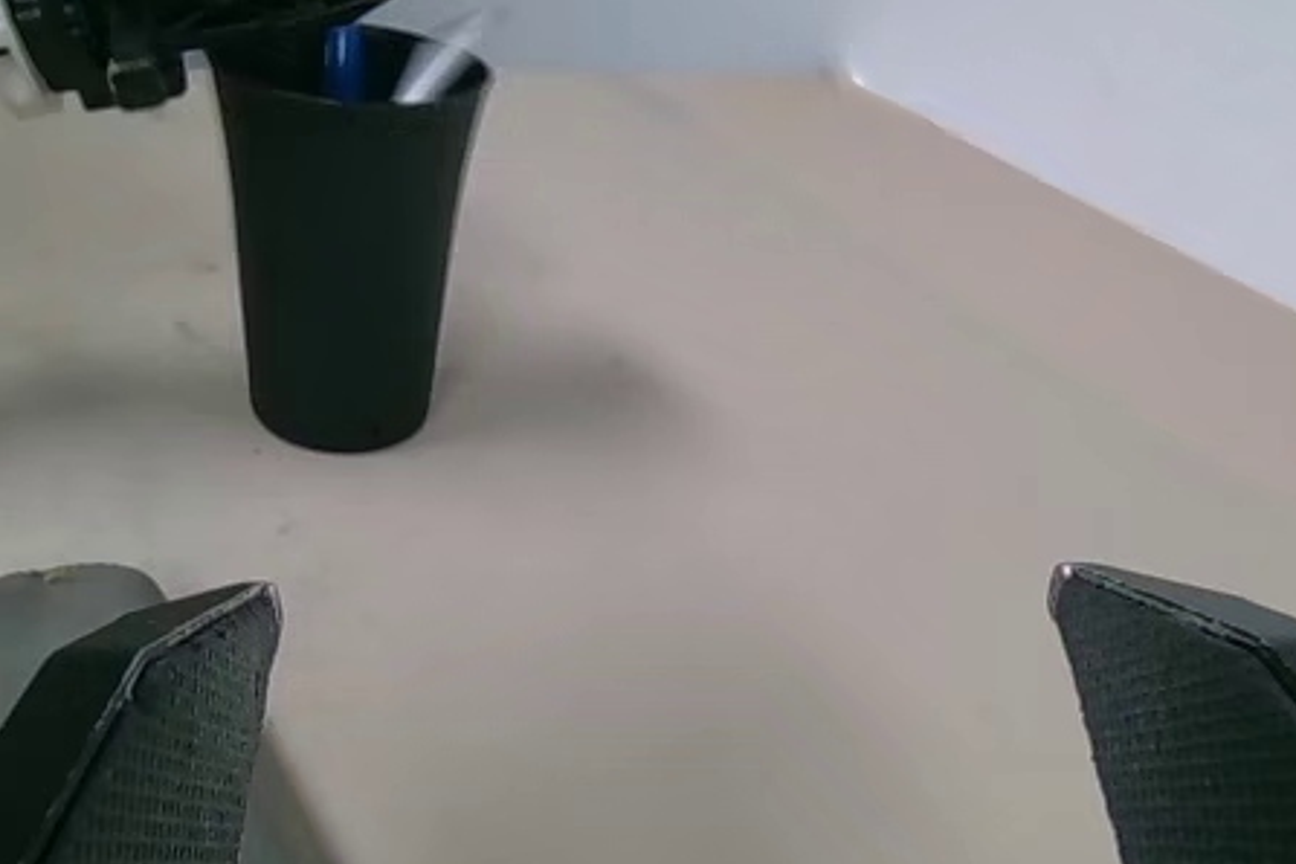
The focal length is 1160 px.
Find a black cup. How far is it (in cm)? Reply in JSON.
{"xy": [352, 262], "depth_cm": 32.5}
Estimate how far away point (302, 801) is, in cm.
25.2
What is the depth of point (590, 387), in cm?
41.5
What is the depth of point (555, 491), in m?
0.361
